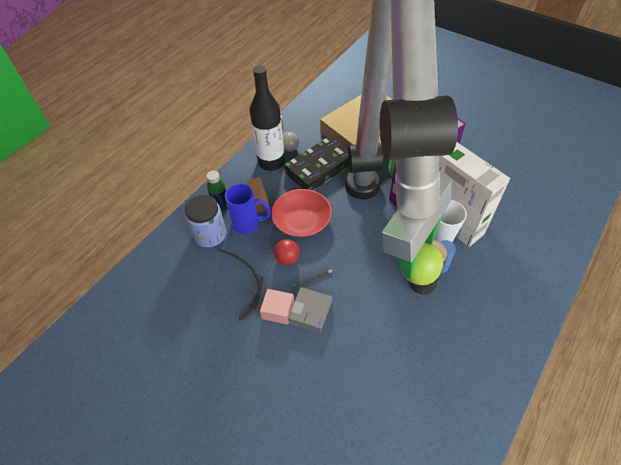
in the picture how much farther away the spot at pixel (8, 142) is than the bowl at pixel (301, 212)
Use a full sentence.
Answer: Behind the bowl at pixel (301, 212), at a greater camera distance, sits the spot at pixel (8, 142), by 1.157 meters.
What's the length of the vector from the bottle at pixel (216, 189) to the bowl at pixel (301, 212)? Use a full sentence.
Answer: Between the bottle at pixel (216, 189) and the bowl at pixel (301, 212), the distance is 0.221 meters.
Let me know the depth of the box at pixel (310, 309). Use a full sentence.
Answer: The camera sees the box at pixel (310, 309) at a depth of 1.063 meters.
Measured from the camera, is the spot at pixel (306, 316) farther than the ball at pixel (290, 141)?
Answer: No.
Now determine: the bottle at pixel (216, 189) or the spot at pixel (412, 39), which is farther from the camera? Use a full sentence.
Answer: Out of the bottle at pixel (216, 189) and the spot at pixel (412, 39), the one further from the camera is the bottle at pixel (216, 189).
